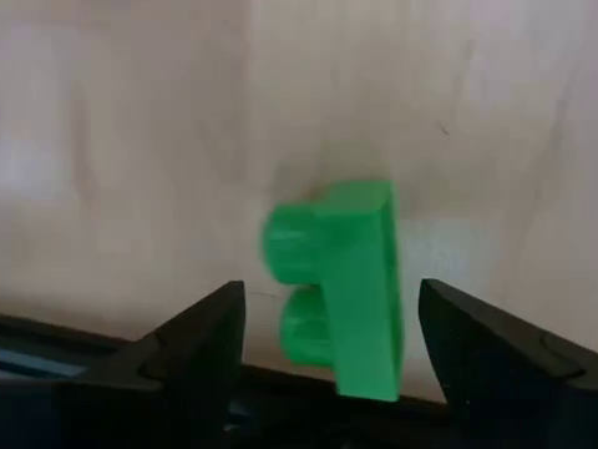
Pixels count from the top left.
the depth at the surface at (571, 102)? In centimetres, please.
Roughly 11.1 centimetres from the viewpoint.
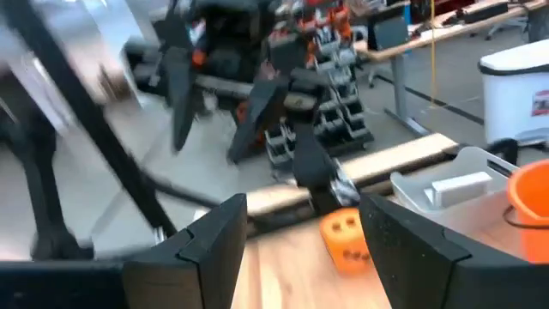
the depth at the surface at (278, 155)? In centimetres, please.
Roughly 233.7 centimetres from the viewpoint.
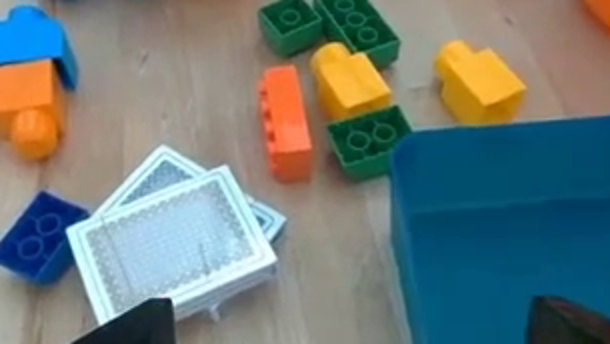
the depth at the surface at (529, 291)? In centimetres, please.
Roughly 34.8 centimetres from the viewpoint.
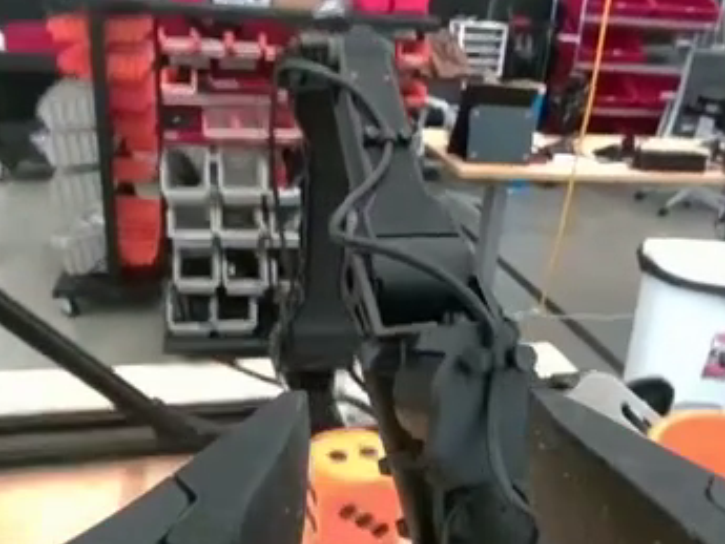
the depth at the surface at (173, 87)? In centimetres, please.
Roughly 212.8 centimetres from the viewpoint.
